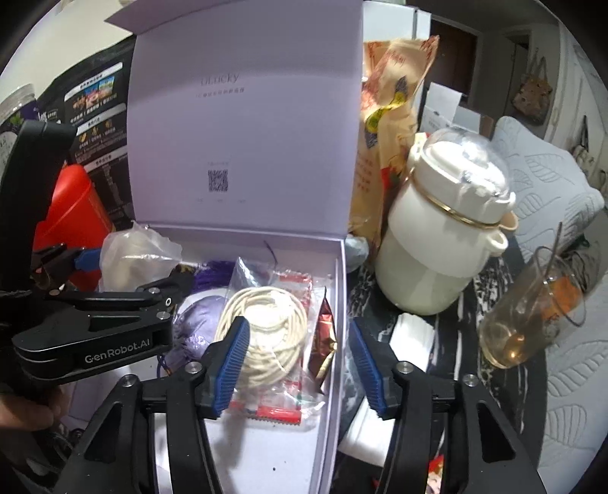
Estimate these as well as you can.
Looking at this photo, what's the depth of the corded pouch at (197,325)? Give it in centimetres. -> 16.4cm
what is distance of the surface at (280,273) to the camera
Give it in centimetres. -> 23.3cm
Find how much deeper the surface at (444,320) is than the open lavender box at (331,380) in this image. Give it in centimetres. -> 6.0cm
What distance is the foil candy at (323,342) from the camera at? Give it in centimetres. -> 14.6cm
Checking: how far is the surface at (171,132) from my camera right now? Give it in centimetres. -> 16.4cm
I need to know if the surface at (343,334) is closer than 20cm to the camera. True or false? -> True
Estimate the camera's range to the surface at (301,380). Give it in centimetres. -> 16.3cm
